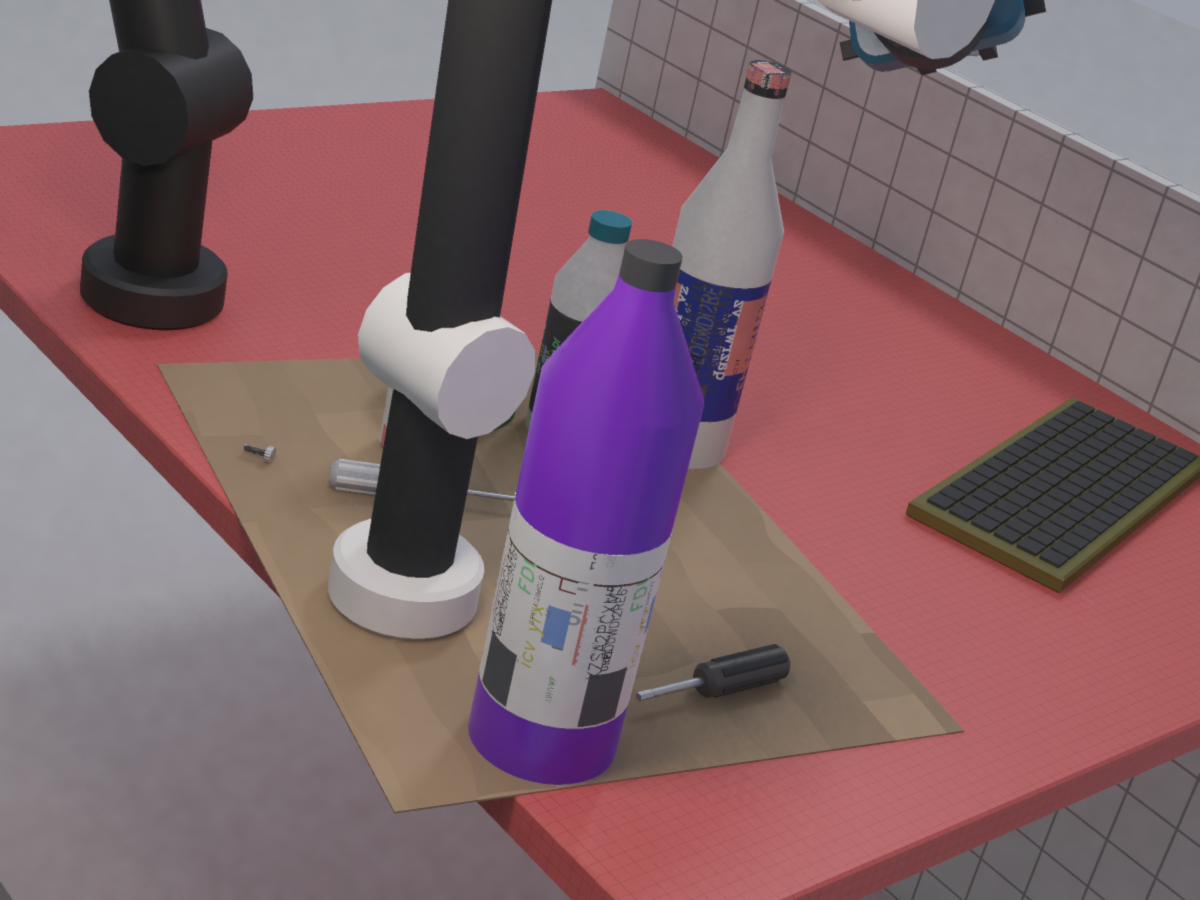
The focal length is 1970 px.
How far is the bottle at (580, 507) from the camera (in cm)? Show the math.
Real span ≈ 8.6 cm
Endpoints: (515, 494), (672, 527)
Span in pixels = √((672 - 515)² + (527 - 494)²) = 160 px
Depth = focal length · real span / span in pixels = 1970 · 8.6 / 160 = 105.9 cm
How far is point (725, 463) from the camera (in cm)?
149.3
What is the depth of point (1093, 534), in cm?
147.4
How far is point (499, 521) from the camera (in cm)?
135.0
